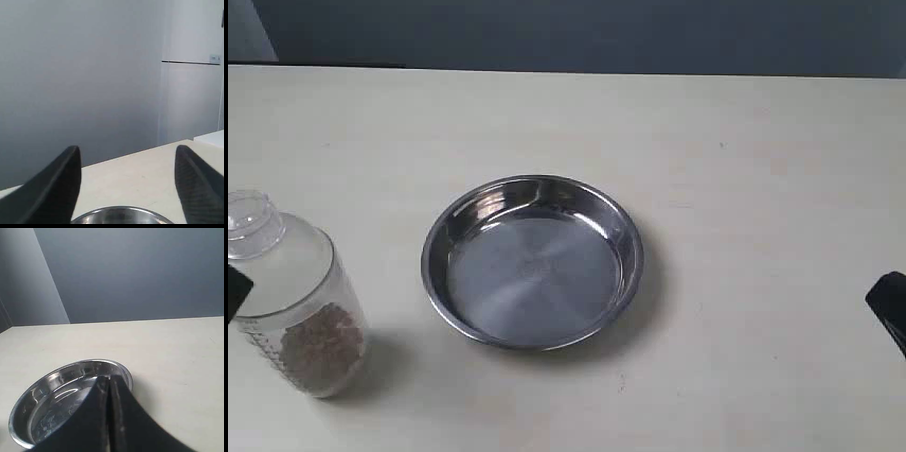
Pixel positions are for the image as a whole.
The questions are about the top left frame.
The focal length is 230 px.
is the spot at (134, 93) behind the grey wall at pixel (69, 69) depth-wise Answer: yes
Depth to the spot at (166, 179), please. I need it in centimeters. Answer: 69.0
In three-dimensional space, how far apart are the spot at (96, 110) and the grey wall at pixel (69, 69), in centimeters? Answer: 22.7
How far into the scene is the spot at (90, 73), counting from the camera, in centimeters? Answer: 102.1
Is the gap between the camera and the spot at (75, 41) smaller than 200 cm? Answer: yes
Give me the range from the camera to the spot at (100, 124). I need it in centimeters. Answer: 110.3
